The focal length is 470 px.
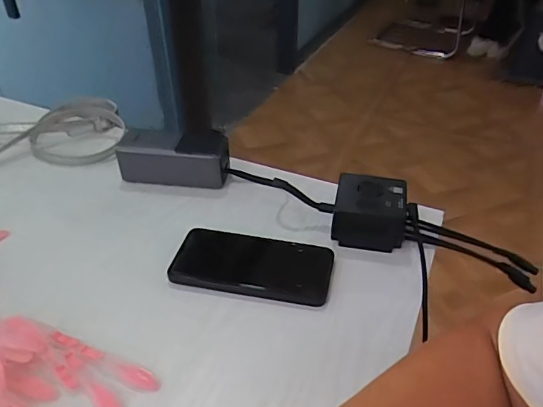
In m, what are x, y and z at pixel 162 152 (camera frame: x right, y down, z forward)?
(-0.130, -0.061, 0.581)

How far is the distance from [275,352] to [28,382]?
196mm

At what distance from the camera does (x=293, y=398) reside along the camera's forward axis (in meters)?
0.377

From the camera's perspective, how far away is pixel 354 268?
0.495 meters

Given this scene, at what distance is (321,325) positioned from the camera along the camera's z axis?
436mm

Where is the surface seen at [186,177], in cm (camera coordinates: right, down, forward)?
(-10.5, -3.2, 60.3)

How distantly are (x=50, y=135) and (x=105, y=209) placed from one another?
19.1 cm

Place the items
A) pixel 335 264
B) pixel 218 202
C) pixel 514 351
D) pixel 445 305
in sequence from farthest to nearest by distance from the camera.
pixel 445 305
pixel 218 202
pixel 335 264
pixel 514 351

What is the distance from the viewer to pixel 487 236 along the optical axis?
73.10 inches

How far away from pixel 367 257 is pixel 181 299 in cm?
19.9

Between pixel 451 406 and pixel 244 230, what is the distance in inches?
11.46

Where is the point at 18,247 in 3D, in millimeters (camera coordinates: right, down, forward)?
(-265, 47, 523)

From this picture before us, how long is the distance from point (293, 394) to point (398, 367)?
0.090 meters

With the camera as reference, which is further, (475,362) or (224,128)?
(224,128)

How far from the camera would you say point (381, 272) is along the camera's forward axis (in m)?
0.490

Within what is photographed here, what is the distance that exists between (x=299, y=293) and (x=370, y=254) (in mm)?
102

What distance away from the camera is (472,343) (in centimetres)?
33.3

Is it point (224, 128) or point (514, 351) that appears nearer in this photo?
point (514, 351)

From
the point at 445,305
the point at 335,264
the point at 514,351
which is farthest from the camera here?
the point at 445,305

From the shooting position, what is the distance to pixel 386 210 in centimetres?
49.1

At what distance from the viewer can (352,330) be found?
42.9 centimetres

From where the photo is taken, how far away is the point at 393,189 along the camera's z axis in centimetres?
52.3
